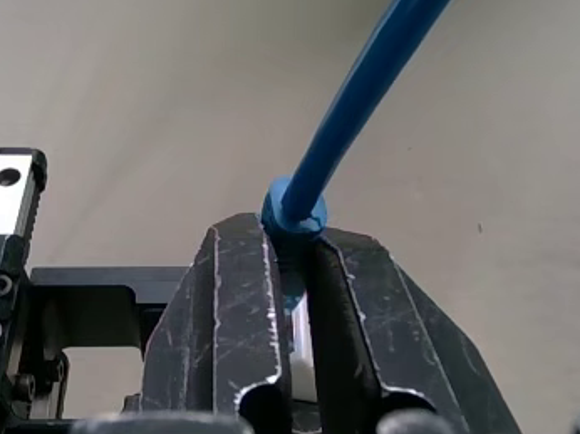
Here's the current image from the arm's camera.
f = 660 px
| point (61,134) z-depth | 27.6 cm |
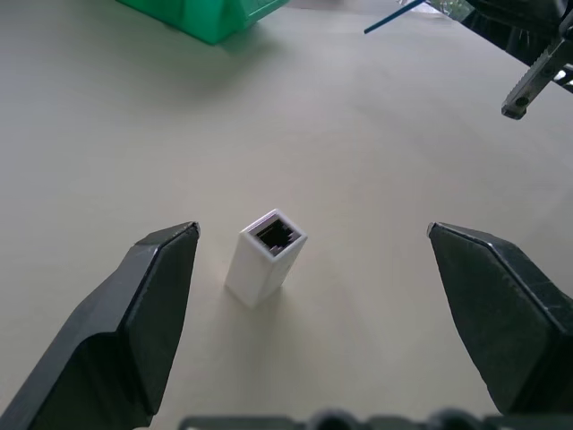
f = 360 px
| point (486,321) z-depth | 7.7 cm |
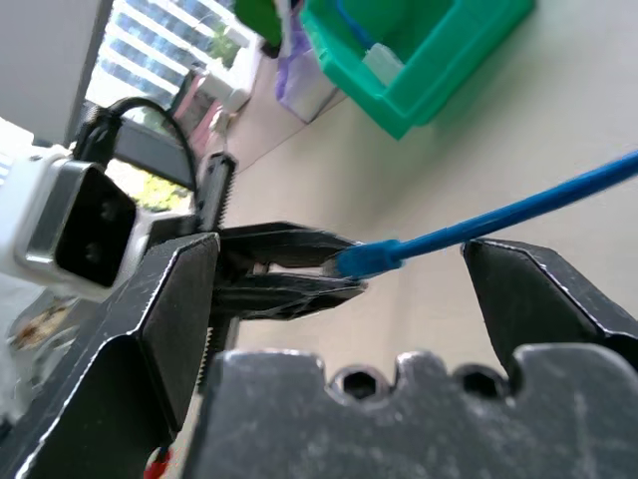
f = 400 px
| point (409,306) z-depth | 22.1 cm |
